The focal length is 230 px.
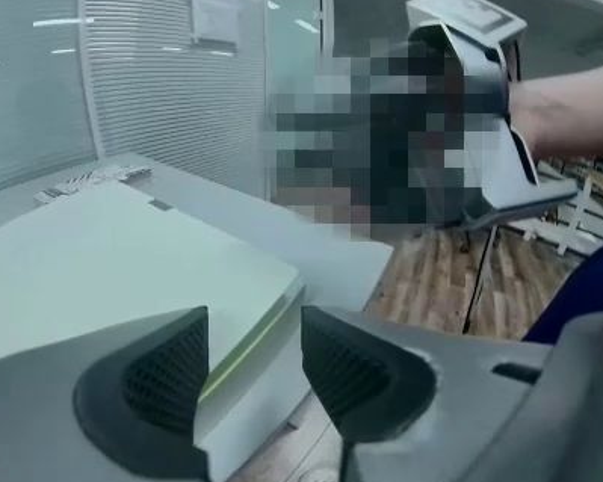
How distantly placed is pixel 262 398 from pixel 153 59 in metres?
1.175

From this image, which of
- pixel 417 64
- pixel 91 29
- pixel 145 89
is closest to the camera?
pixel 417 64

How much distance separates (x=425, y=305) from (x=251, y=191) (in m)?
1.268

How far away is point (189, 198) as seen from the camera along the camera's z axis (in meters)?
0.404

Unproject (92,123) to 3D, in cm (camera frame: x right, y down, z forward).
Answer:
(-77.6, -42.3, 55.8)

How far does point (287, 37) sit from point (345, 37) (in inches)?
56.73

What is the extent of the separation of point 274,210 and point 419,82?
313 mm

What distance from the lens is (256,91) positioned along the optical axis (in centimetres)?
125.1

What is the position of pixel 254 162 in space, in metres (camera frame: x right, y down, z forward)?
(-0.319, -0.549, 1.503)

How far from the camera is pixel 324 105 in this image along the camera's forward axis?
0.111 m

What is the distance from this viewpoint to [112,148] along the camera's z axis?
26.67 inches

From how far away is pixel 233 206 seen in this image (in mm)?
393

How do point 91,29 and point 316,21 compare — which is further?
point 316,21

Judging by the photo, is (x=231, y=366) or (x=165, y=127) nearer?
(x=231, y=366)

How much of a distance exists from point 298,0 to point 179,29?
1329 mm

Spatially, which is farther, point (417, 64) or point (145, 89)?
point (145, 89)

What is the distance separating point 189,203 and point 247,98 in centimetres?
116.4

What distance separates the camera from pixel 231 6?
817 millimetres

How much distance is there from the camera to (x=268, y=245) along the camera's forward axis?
0.307 metres

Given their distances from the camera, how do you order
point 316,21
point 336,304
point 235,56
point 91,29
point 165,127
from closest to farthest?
point 336,304, point 91,29, point 165,127, point 235,56, point 316,21

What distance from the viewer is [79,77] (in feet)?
1.443

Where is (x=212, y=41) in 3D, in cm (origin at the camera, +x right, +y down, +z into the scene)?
(-42.5, -102.7, 83.7)

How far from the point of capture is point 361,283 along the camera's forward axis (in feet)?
0.877
